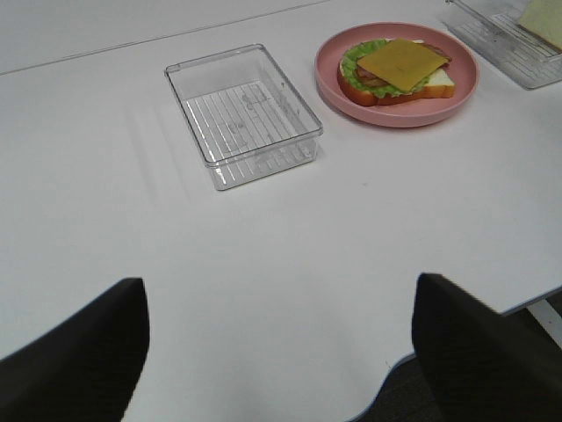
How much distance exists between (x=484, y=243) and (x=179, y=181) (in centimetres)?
32.1

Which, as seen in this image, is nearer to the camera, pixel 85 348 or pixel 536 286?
pixel 85 348

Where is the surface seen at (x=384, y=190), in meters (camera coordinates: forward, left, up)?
(0.468, -0.113, 0.002)

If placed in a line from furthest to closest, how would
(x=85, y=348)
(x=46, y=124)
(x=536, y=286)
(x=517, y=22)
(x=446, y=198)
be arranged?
1. (x=517, y=22)
2. (x=46, y=124)
3. (x=446, y=198)
4. (x=536, y=286)
5. (x=85, y=348)

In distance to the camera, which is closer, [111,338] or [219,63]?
[111,338]

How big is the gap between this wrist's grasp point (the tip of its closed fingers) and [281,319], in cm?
26.5

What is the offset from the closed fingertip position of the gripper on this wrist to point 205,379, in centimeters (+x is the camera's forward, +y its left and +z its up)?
(22.3, 5.8, -11.6)

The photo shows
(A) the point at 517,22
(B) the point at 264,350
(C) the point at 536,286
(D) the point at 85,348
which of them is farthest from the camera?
(A) the point at 517,22

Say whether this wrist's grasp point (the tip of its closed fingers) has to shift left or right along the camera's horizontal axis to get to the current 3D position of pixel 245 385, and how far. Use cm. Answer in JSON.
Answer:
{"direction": "left", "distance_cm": 2.6}

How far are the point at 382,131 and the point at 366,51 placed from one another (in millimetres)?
133

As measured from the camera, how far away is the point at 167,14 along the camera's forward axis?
28.84 inches

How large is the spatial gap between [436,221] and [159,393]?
299 mm

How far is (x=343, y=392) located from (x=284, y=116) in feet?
1.095

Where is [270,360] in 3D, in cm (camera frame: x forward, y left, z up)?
(35.2, 0.8, -13.6)

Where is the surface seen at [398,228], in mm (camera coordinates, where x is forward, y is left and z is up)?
(435, -119, -36)

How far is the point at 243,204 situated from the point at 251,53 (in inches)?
8.92

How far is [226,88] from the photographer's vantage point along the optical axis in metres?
0.594

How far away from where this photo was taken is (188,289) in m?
0.396

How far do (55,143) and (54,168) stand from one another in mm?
43

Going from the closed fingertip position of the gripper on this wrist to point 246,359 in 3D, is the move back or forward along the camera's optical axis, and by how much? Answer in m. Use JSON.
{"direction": "forward", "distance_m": 0.232}

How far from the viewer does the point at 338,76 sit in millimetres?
583

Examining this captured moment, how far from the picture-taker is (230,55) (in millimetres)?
566

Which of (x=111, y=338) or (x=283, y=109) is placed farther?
(x=283, y=109)

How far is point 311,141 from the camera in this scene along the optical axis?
1.550 feet

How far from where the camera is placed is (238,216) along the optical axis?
1.477ft

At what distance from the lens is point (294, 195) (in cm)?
46.7

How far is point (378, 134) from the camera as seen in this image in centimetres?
52.7
